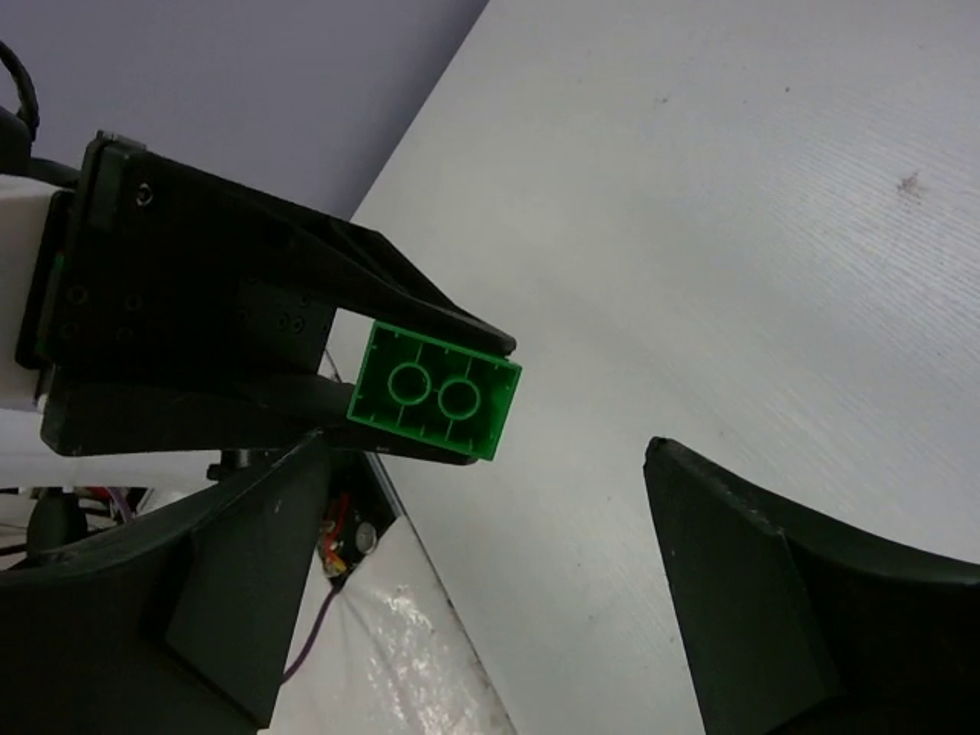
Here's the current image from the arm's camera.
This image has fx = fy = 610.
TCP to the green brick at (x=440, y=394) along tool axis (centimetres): 3
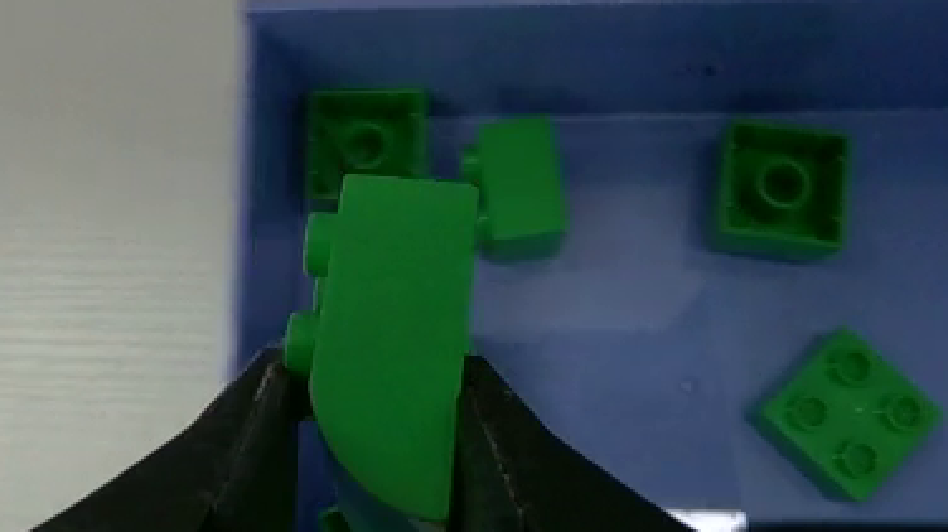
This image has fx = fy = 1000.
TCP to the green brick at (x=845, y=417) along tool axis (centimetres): 5
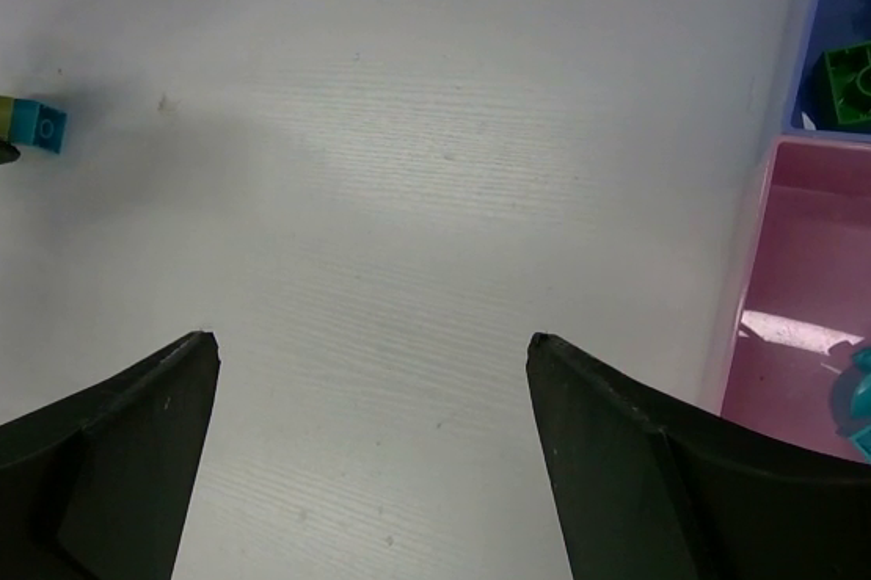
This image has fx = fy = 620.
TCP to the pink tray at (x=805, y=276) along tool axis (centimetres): 8
